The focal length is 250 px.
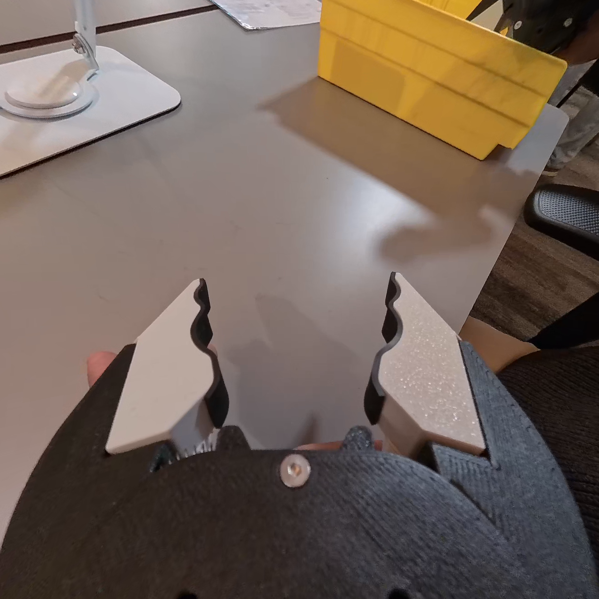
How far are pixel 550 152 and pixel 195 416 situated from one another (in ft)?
1.780

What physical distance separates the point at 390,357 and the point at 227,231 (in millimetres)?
187

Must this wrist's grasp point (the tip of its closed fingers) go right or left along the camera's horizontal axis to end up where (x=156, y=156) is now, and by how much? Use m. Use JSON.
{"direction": "left", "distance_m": 0.144}

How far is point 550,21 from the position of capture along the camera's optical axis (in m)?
0.244

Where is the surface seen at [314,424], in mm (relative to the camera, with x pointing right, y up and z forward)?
(10, -80, 161)

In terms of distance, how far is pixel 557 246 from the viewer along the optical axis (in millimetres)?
1376

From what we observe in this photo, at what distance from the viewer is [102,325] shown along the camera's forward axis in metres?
0.171

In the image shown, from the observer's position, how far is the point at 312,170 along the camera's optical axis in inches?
10.82

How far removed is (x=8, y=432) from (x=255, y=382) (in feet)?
0.443

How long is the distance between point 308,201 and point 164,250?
0.141 m

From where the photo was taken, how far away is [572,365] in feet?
0.765

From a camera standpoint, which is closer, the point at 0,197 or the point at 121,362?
the point at 121,362

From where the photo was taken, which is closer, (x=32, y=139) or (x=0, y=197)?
(x=0, y=197)

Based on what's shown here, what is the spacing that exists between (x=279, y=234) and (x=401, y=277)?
134 millimetres

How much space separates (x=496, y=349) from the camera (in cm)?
29.1

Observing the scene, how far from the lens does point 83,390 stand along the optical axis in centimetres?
15.3

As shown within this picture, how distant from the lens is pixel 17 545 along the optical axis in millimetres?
44

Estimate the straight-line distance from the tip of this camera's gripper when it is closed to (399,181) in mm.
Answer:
213

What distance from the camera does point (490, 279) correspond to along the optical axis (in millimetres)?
1204

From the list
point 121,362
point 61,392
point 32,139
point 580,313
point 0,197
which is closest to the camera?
point 121,362

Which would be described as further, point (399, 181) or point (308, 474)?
point (399, 181)

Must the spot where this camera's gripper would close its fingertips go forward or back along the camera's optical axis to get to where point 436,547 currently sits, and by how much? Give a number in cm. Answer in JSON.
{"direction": "back", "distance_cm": 11.2}

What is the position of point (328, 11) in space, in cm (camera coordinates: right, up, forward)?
(3.6, 35.1, 30.6)

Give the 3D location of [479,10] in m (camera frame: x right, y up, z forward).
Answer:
(0.199, 0.321, 0.279)

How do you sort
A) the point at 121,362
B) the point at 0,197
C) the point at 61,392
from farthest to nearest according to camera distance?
the point at 0,197
the point at 61,392
the point at 121,362

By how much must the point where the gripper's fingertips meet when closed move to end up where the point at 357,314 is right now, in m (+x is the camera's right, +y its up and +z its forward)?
(0.047, -0.026, 0.049)

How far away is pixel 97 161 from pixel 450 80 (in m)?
0.385
